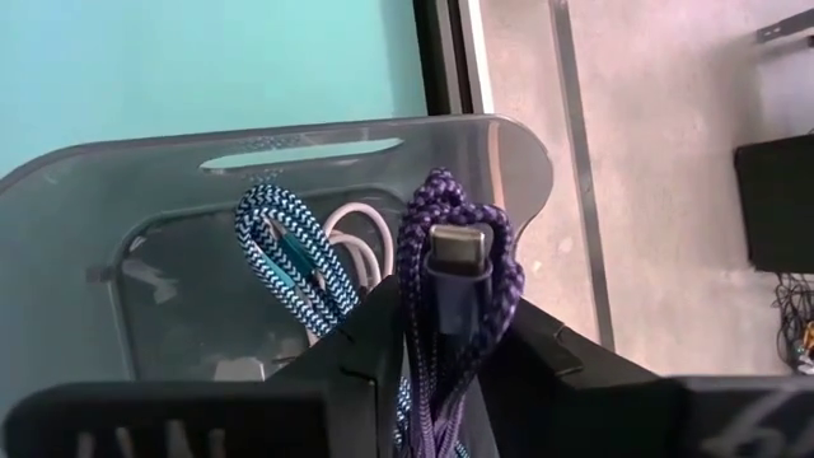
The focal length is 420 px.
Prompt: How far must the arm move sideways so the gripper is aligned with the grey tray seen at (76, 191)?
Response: left 2.9 in

